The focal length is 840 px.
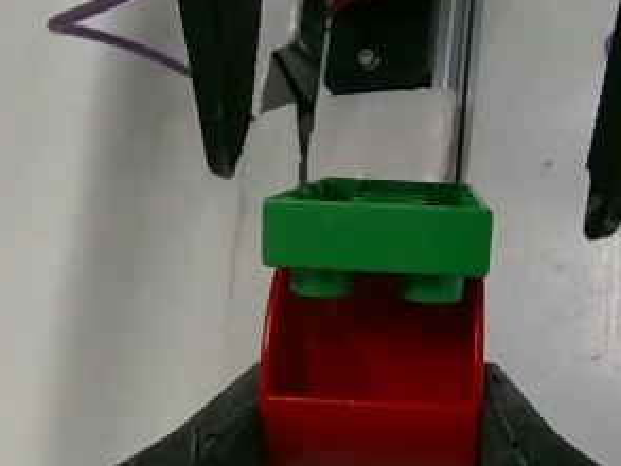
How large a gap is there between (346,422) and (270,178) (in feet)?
1.371

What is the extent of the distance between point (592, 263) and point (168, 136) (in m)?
0.320

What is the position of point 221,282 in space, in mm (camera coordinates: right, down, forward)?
(-55, 32, 537)

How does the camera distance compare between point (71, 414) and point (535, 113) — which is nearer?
point (535, 113)

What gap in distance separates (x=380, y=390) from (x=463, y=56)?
38.2 cm

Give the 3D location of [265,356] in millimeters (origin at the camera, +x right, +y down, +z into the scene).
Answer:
(-6, 18, 121)

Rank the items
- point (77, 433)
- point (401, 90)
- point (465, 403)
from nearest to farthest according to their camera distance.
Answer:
point (465, 403) < point (401, 90) < point (77, 433)

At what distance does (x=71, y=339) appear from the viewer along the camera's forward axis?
1.953 feet

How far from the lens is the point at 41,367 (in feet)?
1.980

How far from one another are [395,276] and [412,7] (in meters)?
0.395

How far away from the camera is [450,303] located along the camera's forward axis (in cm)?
12.1

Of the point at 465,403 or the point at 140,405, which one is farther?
the point at 140,405

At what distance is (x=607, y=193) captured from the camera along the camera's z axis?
0.139 metres

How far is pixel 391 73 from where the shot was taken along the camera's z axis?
1.594 feet

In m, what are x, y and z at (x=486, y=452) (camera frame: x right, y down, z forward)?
(0.024, 0.030, 0.109)

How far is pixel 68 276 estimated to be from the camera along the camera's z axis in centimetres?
61.4

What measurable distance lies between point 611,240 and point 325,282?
31.4 cm

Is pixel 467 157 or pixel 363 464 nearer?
pixel 363 464

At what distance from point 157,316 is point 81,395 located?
78 mm

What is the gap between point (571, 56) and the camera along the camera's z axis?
1.430 ft

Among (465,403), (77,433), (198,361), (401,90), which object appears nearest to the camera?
(465,403)

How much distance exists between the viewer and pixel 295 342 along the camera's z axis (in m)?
0.124

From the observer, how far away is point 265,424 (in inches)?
4.74
